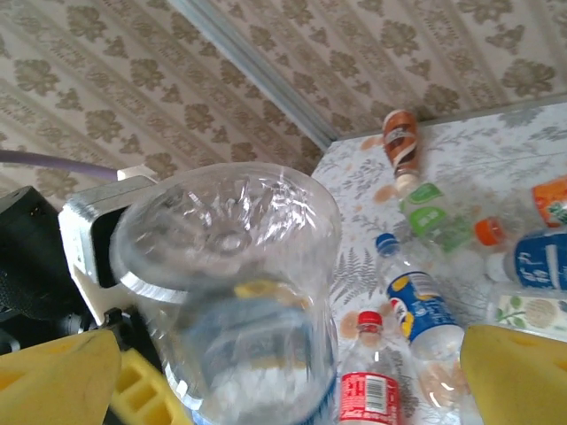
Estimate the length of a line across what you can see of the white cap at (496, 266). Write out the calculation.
Real span ≈ 2.9 cm
Endpoints: (494, 253), (499, 281)
Span in the image = √((499 - 494)² + (281 - 253)²) = 28 px
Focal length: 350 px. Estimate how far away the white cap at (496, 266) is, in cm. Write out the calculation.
Depth = focal length · real span / span in the image = 350 · 2.9 / 28 = 36.2 cm
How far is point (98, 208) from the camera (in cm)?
14.3
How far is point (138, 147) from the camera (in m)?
0.72
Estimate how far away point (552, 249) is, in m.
0.29
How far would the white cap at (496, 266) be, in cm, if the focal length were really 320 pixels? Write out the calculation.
Depth = focal length · real span / span in the image = 320 · 2.9 / 28 = 33.1 cm
